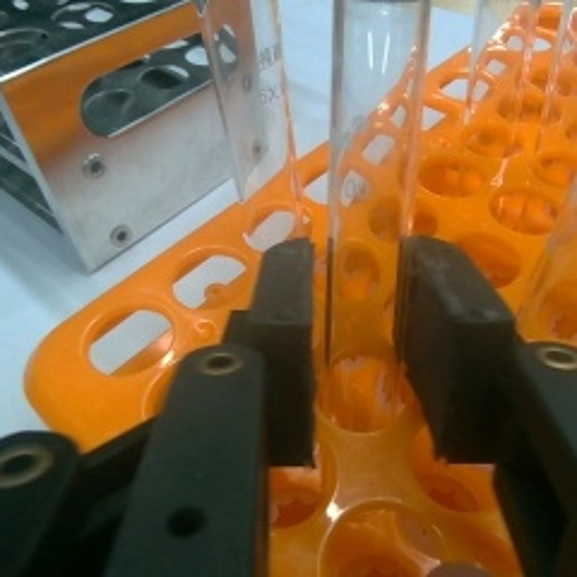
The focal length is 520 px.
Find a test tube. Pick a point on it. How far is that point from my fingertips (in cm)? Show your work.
Where the fingertips would meet: at (362, 318), depth ≈ 11.2 cm
Test tube: at (381, 30), depth ≈ 7.0 cm
Forward = object depth - fingertip depth = 7.0 - 11.2 = -4.2 cm
Right of the fingertips ≈ -0.1 cm
Down from the fingertips ≈ -4.1 cm
Distance = sqrt(forward^2 + right^2 + down^2) = sqrt((-4.2)^2 + (-0.1)^2 + (-4.1)^2) = 5.9 cm
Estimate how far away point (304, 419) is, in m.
0.076
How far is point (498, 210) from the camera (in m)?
0.136
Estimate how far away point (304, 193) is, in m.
0.136
